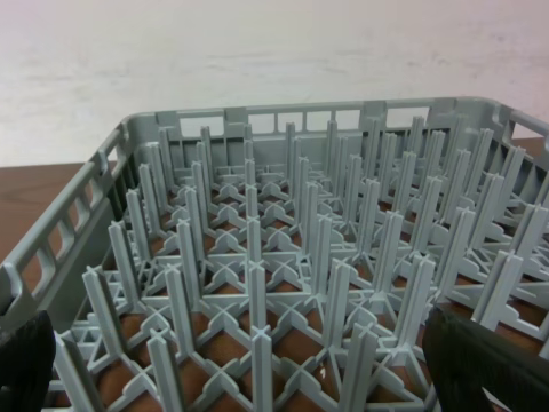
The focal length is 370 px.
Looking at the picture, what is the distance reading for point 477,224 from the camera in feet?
1.23

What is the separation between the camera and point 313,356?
0.914ft

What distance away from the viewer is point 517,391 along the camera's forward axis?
6.8cm

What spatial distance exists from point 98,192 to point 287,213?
8.47 inches

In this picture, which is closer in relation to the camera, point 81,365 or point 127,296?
point 81,365

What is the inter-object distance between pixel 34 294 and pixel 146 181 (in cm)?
17.1

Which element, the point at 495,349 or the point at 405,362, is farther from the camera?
the point at 405,362

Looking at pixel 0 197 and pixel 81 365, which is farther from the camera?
pixel 0 197

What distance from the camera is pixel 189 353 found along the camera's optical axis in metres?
0.27

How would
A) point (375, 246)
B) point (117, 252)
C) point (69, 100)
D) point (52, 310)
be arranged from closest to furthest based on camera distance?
point (52, 310), point (117, 252), point (375, 246), point (69, 100)

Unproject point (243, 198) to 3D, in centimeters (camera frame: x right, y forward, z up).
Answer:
(-4.0, 45.9, 0.9)

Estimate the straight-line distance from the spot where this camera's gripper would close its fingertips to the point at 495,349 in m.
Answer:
0.06

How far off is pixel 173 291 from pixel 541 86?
2.119ft

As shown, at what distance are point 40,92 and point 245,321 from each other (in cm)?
48.1

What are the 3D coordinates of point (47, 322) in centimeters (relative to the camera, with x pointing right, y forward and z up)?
(-5.8, 8.9, -3.0)

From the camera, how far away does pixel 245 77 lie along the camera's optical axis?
0.55 meters

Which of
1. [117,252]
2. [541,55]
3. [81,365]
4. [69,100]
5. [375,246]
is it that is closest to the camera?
[81,365]

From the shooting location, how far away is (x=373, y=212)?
357 millimetres

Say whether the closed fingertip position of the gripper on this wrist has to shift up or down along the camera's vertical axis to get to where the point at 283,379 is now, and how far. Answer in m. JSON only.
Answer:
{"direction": "down", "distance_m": 0.085}

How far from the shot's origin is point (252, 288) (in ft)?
0.81

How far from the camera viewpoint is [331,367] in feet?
0.86

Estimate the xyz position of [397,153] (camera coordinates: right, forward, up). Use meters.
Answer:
(0.159, 0.504, 0.068)

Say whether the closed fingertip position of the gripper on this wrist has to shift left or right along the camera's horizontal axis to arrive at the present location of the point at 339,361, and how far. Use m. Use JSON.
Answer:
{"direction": "right", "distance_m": 0.055}

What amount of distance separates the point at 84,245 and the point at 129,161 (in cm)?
15.7

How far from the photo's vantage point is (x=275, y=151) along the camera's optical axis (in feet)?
1.71

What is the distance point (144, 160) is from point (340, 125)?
288mm

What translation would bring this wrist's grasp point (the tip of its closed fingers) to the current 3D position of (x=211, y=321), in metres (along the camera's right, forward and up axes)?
(-0.043, 0.210, -0.061)
